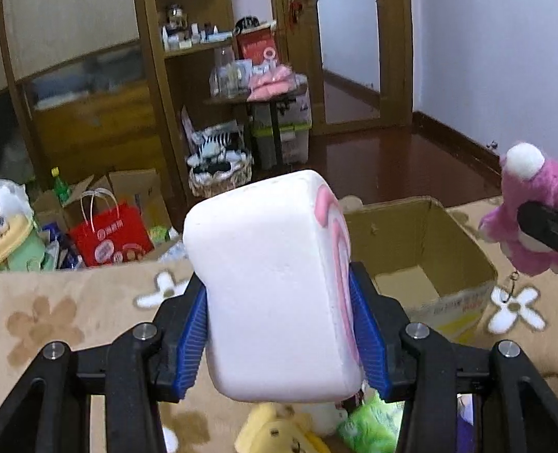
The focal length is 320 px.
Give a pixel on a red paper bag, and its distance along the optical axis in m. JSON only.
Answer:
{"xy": [112, 236], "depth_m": 0.887}

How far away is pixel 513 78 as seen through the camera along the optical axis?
3.571 feet

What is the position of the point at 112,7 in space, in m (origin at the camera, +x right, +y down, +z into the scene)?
(-0.649, -0.813, 0.883)

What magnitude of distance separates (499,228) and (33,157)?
164.1 cm

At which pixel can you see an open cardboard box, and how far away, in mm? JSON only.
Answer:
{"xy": [467, 259], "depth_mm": 284}

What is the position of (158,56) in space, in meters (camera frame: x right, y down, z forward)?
(-0.467, -0.638, 1.037)

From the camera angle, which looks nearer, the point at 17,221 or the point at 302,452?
the point at 302,452

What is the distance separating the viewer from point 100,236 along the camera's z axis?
2.817ft

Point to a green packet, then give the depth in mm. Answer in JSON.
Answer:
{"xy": [371, 430], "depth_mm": 213}

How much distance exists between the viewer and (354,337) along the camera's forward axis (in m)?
0.097

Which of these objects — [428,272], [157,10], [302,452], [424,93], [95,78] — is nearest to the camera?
[302,452]

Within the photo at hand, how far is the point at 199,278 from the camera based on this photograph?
0.342ft

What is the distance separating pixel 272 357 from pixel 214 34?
1.446 meters

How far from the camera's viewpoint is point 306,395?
0.314ft

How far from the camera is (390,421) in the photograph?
208 mm

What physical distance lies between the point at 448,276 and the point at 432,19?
1.936 meters

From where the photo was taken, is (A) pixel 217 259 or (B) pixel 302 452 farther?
(B) pixel 302 452

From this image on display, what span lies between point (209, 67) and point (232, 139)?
1.150ft

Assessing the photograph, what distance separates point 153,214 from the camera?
1.154 metres

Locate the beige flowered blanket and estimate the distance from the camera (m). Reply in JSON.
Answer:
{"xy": [42, 326], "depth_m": 0.365}

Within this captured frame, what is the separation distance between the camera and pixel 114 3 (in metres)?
0.877
